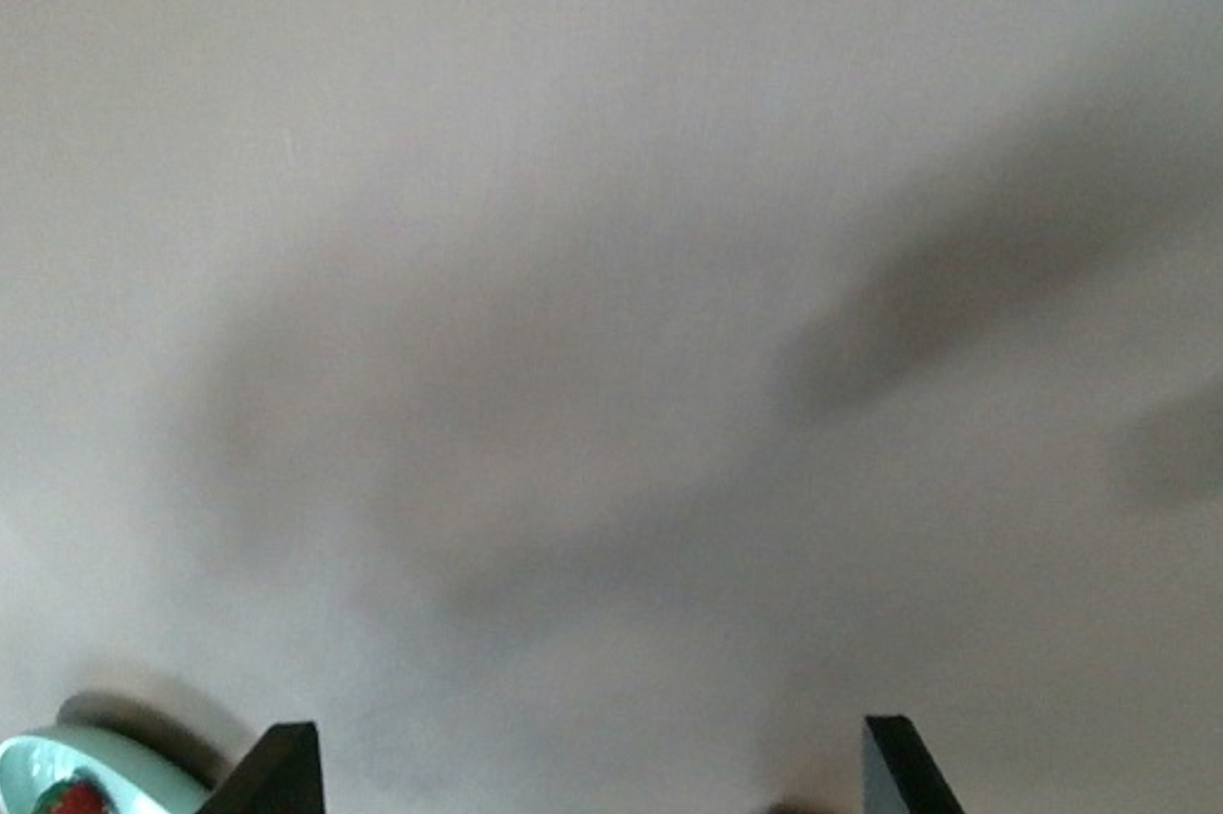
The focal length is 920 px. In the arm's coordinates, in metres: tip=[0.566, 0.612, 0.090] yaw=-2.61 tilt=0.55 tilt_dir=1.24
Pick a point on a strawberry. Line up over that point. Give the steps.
Strawberry: pixel (70, 810)
Spot straight below the gripper: (746, 501)
Offset right in the image ~ -0.327 m
Offset up in the image ~ -0.248 m
Image right, in the arm's axes = (cos(yaw), sin(yaw)) = (cos(-2.61), sin(-2.61)) = (-0.862, -0.507)
Image up, in the arm's axes = (-sin(yaw), cos(yaw)) = (0.507, -0.862)
Move = offset right * image right + offset up * image up = -0.327 * (-0.862, -0.507) + (-0.248) * (0.507, -0.862) = (0.156, 0.380) m
New position = tip + move = (0.566, 0.612) + (0.156, 0.380) = (0.722, 0.992) m
Distance to move = sqrt(0.156**2 + 0.380**2) = 0.411 m
Lined up before moving (within 0.02 m)? 0.411 >= 0.02, so no
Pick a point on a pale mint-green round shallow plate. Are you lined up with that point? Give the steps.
Pale mint-green round shallow plate: pixel (150, 796)
Spot straight below the gripper: (746, 501)
Offset right in the image ~ -0.272 m
Offset up in the image ~ -0.222 m
Image right, in the arm's axes = (cos(yaw), sin(yaw)) = (cos(-2.61), sin(-2.61)) = (-0.862, -0.507)
Image up, in the arm's axes = (-sin(yaw), cos(yaw)) = (0.507, -0.862)
Move = offset right * image right + offset up * image up = -0.272 * (-0.862, -0.507) + (-0.222) * (0.507, -0.862) = (0.122, 0.329) m
New position = tip + move = (0.566, 0.612) + (0.122, 0.329) = (0.688, 0.941) m
Distance to move = sqrt(0.122**2 + 0.329**2) = 0.351 m
Lined up (within 0.02 m)? 0.351 >= 0.02, so no
